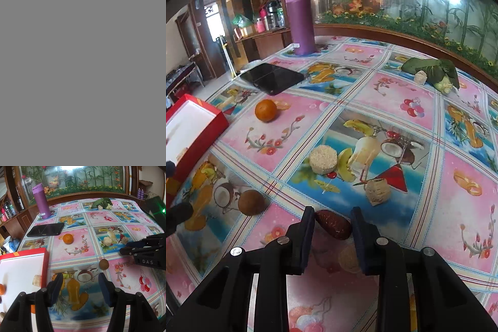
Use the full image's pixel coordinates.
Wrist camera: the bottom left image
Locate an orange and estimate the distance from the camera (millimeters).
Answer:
(68, 238), 225 millimeters

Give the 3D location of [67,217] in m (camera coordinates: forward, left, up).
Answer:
(0.366, 0.077, 0.157)

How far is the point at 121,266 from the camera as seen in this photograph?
175mm

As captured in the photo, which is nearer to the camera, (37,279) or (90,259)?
(37,279)

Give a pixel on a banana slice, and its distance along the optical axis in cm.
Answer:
(37,280), 14.0 cm

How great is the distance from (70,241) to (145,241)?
0.679ft

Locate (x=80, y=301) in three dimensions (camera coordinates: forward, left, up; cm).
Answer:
(13.3, 0.4, -10.4)

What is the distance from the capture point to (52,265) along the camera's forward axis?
194 mm

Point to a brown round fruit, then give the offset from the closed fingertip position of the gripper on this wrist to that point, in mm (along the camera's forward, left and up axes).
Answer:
(103, 263), offset (36, -50, 11)

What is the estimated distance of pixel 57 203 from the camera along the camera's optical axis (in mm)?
1057

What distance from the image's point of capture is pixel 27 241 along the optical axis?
0.270 m

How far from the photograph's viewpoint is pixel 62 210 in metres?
0.442

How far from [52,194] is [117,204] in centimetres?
105.4

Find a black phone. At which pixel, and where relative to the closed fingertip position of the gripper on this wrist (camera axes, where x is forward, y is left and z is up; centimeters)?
(46,229), offset (16.3, 14.7, 12.4)

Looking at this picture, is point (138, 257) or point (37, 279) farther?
point (37, 279)

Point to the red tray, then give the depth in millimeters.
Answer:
(46, 262), 184 millimeters

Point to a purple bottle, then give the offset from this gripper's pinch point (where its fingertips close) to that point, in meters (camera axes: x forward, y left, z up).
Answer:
[41, 201], offset (0.199, 0.215, 0.305)

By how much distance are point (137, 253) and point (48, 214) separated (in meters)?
0.462

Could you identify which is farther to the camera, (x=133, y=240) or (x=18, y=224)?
(x=18, y=224)

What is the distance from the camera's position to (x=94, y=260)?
0.195m

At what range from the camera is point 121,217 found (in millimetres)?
342

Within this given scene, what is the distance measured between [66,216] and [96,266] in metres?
0.308

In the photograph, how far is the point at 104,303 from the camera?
0.407 ft
